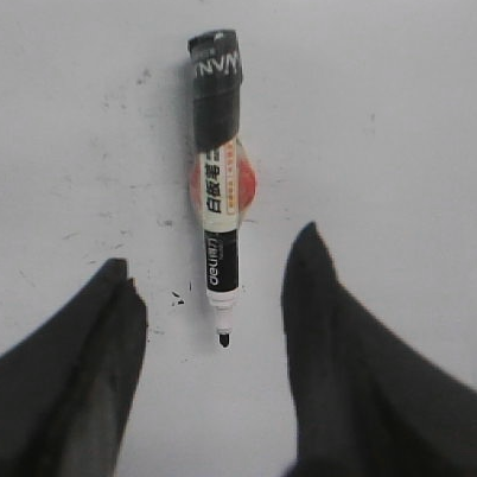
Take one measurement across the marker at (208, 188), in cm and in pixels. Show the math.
Physical span ~ 2.1 cm
Edge pixels: (191, 188), (239, 188)
Span in the image = 239 - 191 = 48 px
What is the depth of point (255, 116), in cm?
25.9
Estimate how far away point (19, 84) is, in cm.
25.9
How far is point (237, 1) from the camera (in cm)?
24.6
